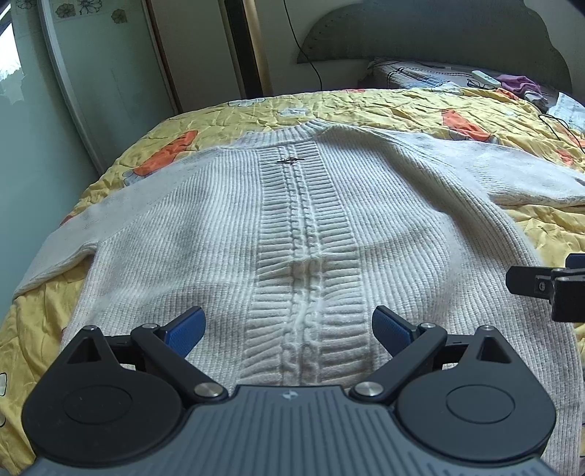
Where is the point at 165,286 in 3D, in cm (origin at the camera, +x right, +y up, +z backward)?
(-11.4, -4.0, -23.3)

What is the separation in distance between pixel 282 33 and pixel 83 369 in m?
1.497

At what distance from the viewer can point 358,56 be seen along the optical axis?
1.183 meters

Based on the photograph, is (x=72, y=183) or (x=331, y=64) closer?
(x=72, y=183)

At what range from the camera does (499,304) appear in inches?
6.51

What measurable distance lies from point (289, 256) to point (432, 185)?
0.596 feet

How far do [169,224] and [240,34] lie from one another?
89.5cm

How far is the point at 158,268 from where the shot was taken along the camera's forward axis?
0.831 ft

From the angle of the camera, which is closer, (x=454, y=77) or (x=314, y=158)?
(x=314, y=158)

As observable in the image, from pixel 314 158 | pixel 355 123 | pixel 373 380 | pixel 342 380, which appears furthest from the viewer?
pixel 355 123

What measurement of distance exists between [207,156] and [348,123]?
265 mm

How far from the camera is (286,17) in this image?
1017 mm

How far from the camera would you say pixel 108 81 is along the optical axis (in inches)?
31.22

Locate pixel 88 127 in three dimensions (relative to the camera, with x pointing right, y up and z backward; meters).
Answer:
(-0.725, 0.417, -0.728)

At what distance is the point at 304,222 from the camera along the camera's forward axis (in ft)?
0.888

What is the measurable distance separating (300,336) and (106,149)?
106.7 cm

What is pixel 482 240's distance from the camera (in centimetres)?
21.6

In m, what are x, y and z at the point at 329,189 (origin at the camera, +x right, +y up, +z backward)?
(0.047, 0.063, -0.314)

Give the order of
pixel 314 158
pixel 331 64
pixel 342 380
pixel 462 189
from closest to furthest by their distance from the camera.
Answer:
1. pixel 342 380
2. pixel 462 189
3. pixel 314 158
4. pixel 331 64

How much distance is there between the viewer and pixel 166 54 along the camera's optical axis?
1176 mm

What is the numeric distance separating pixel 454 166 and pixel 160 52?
1596mm

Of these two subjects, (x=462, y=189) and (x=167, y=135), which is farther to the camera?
(x=167, y=135)

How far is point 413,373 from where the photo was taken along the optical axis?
0.067 meters
